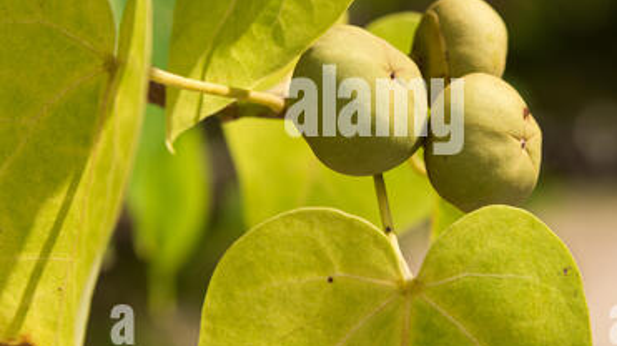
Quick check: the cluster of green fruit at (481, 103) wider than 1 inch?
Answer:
yes
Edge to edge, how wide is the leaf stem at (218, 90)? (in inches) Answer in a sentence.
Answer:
The real width of the leaf stem at (218, 90) is roughly 0.1 inches.
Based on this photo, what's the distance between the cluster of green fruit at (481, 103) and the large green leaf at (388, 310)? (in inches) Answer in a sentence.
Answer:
The vector from the cluster of green fruit at (481, 103) to the large green leaf at (388, 310) has a length of 2.1 inches.
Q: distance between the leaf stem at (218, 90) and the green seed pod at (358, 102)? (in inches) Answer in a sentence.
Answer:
The segment joining the leaf stem at (218, 90) and the green seed pod at (358, 102) has a length of 1.2 inches.
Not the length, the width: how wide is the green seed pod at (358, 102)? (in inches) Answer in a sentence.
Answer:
The green seed pod at (358, 102) has a width of 1.2 inches.
